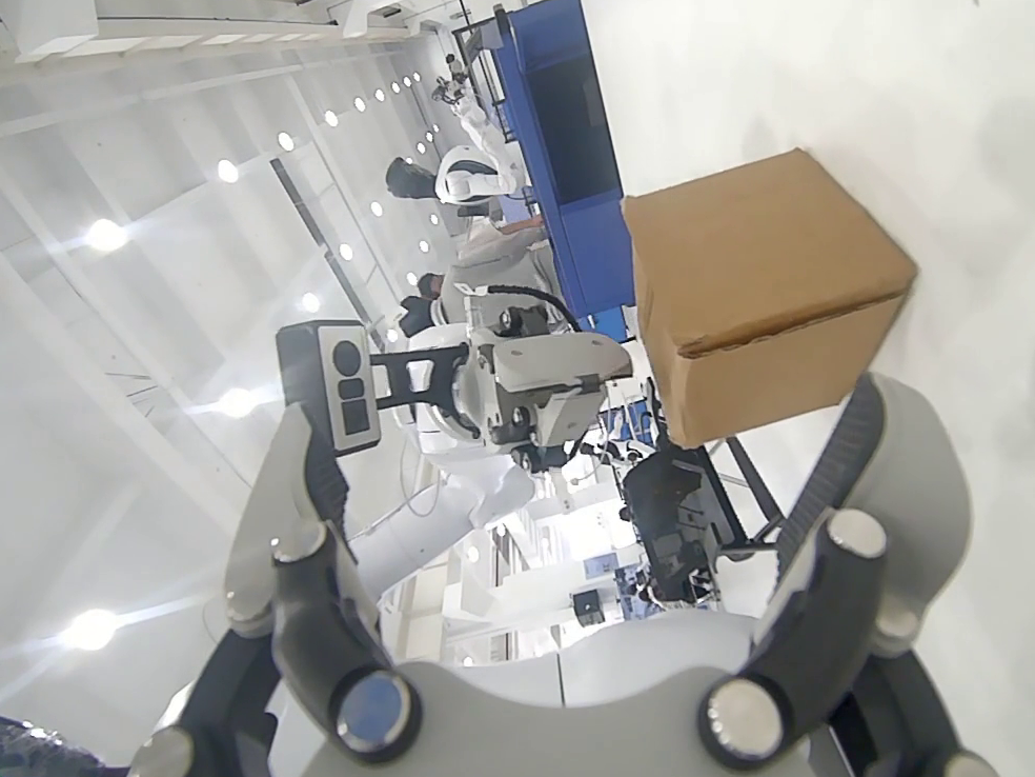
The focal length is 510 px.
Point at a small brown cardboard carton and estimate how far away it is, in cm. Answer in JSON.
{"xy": [767, 283], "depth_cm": 17.1}
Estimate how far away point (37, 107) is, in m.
3.60
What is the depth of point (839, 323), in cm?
16.8
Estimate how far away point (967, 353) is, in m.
0.15
